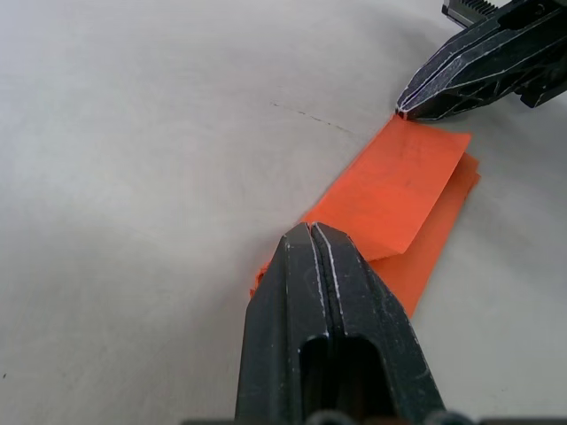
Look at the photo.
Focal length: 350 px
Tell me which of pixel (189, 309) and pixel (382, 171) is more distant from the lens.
Pixel (382, 171).
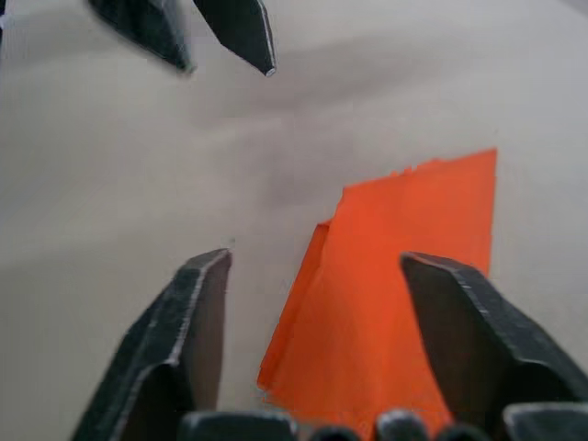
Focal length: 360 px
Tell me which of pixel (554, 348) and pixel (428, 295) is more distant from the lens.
Pixel (428, 295).
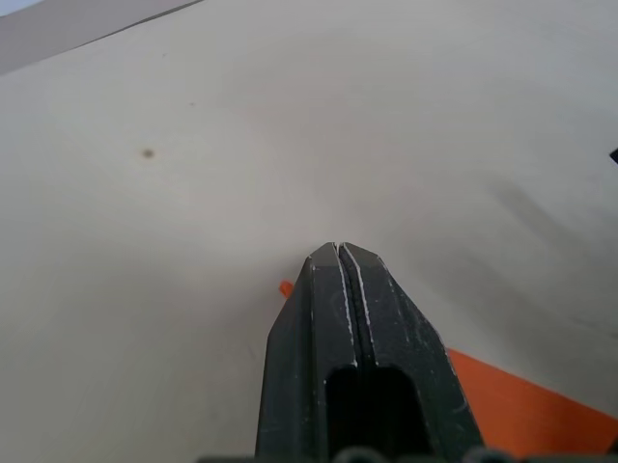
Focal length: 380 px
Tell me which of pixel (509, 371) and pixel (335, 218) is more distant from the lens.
Pixel (335, 218).
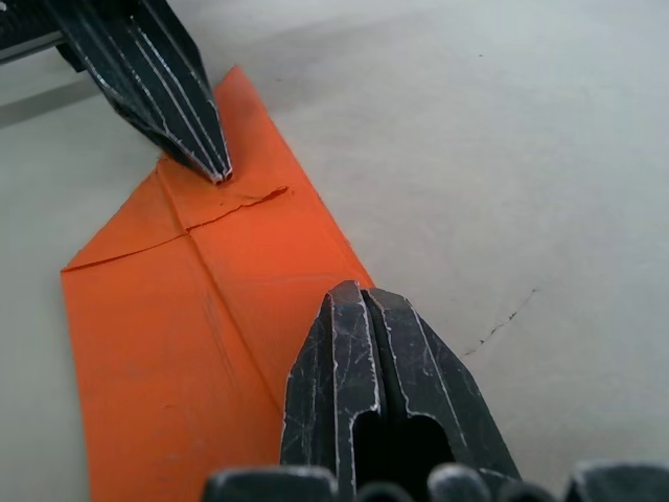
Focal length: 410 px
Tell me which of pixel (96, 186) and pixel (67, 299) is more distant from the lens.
Pixel (96, 186).
